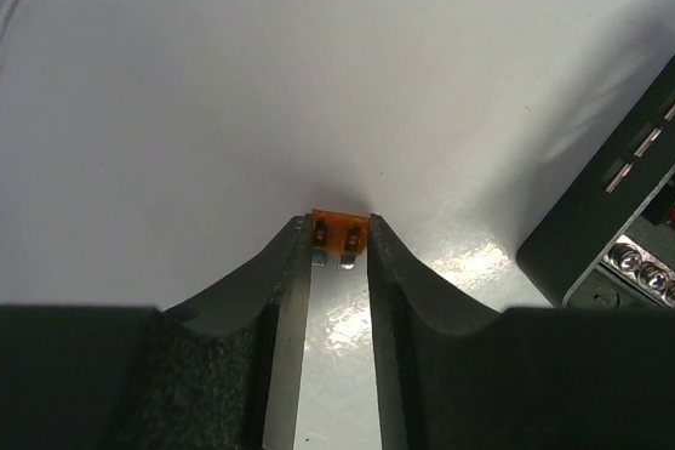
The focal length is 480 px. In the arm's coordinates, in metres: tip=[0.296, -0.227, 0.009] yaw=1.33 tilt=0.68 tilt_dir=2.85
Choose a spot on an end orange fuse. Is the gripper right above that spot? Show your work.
End orange fuse: pixel (341, 234)
Going straight down, the gripper lands at: (319, 221)
Error right in the picture ≈ 0.007 m
Error up in the picture ≈ -0.002 m
Picture right, in the arm's axes = (cos(yaw), sin(yaw)) = (cos(1.33), sin(1.33)) = (0.238, 0.971)
Picture up, in the arm's axes = (-sin(yaw), cos(yaw)) = (-0.971, 0.238)
Move = error right × picture right + error up × picture up = 0.007 × (0.238, 0.971) + (-0.002) × (-0.971, 0.238) = (0.004, 0.006) m
New position = tip + move = (0.296, -0.227) + (0.004, 0.006) = (0.300, -0.221) m
Length of the move = √(0.004² + 0.006²) = 0.007 m
Lined up (within 0.02 m)? 0.007 < 0.02, so yes
